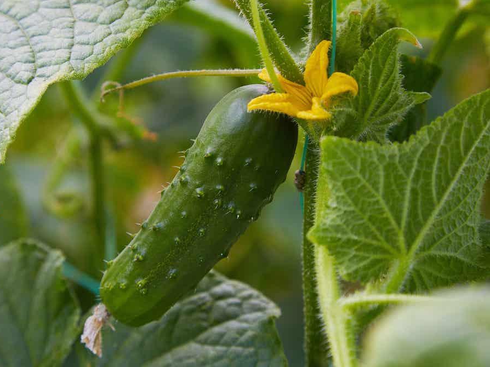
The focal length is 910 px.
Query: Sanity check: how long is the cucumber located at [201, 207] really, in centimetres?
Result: Approx. 10.2 centimetres.
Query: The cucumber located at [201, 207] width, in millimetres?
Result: Approx. 32 millimetres.
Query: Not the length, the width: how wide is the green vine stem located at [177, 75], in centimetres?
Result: Approx. 0.2 centimetres.
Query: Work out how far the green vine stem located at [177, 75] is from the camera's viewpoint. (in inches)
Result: Approx. 14.5 inches.
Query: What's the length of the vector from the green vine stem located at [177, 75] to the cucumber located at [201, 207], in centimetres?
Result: Approx. 6.4 centimetres.
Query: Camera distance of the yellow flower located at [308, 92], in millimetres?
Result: Approx. 338 millimetres.
